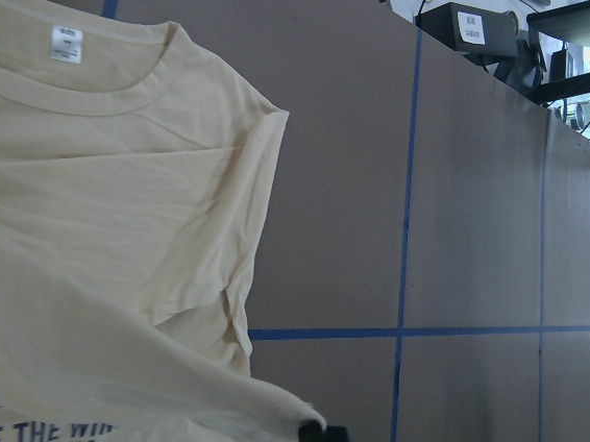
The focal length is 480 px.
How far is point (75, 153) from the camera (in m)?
0.36
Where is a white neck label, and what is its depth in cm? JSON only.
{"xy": [67, 40], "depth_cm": 35.7}
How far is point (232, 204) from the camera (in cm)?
42.7
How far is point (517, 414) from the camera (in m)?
0.76
